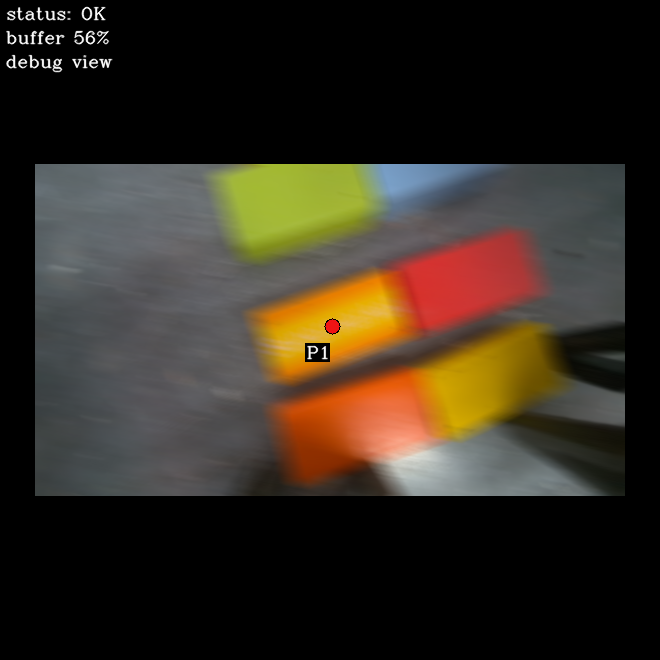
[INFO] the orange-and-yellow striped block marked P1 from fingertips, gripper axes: right 7mm / up 57mm / forward 21mm
